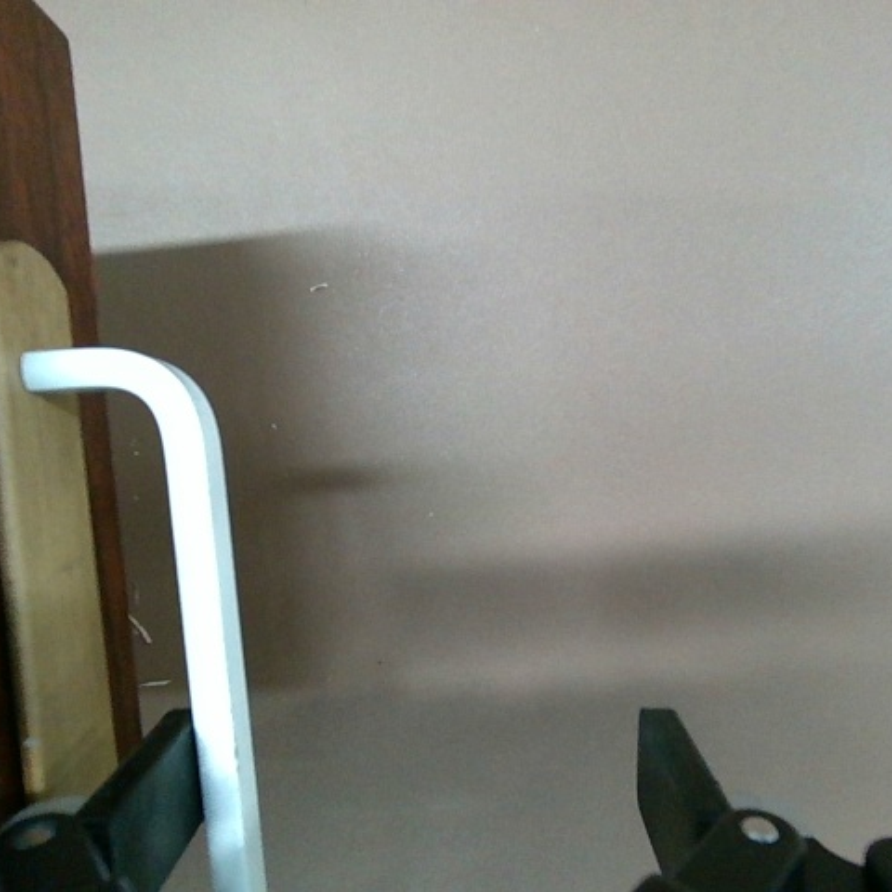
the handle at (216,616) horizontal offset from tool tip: 0.04 m to the left
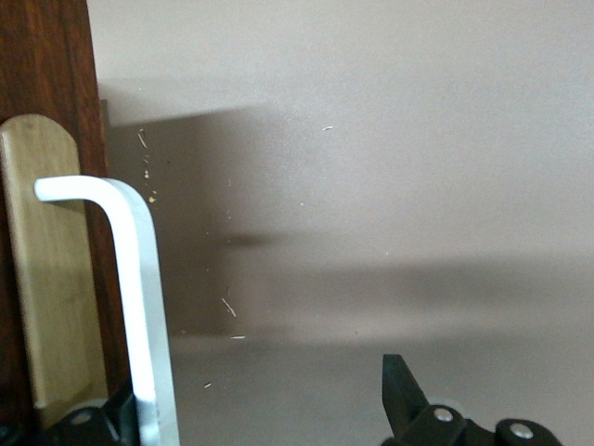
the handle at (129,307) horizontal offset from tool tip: 0.04 m to the left
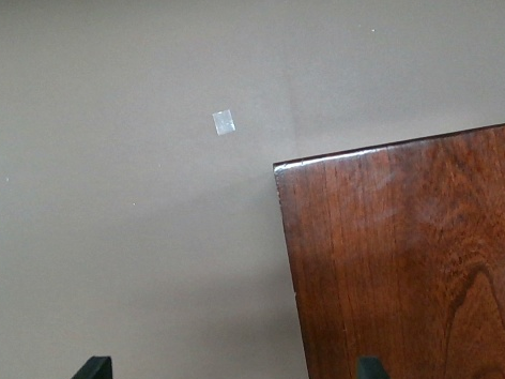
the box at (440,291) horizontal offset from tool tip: 0.16 m to the right
